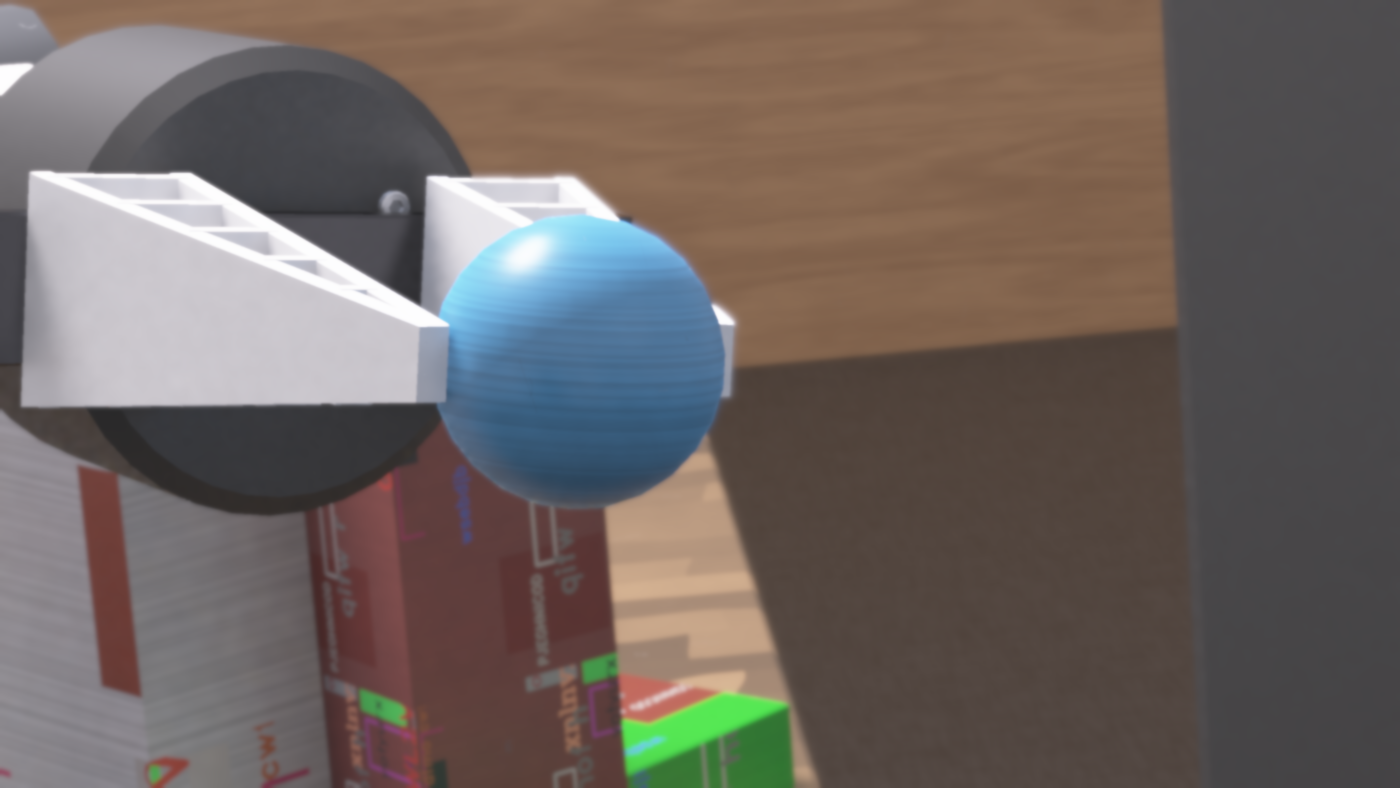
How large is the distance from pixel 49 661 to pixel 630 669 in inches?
11.97

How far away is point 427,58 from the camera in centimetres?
458.5

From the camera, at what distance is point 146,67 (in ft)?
2.19

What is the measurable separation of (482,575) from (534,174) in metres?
3.54

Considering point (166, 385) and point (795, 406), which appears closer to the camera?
point (166, 385)

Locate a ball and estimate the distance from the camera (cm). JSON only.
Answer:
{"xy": [580, 362], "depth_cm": 56.7}

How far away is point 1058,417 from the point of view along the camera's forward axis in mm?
4364

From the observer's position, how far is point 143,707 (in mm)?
1082

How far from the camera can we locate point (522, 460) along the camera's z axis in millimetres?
574

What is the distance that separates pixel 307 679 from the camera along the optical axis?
1116 mm

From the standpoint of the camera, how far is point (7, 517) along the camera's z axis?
43.69 inches

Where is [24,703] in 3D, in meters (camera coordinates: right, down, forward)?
(-0.175, 0.080, 1.123)

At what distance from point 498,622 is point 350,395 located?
519 millimetres

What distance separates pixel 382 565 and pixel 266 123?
0.43 metres

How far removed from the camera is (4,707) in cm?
113.1

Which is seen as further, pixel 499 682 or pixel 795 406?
pixel 795 406

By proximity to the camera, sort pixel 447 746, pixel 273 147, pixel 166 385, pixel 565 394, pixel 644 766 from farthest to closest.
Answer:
pixel 644 766 > pixel 447 746 > pixel 273 147 > pixel 166 385 > pixel 565 394

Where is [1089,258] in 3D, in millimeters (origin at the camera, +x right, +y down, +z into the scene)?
(422, -147, 4699)
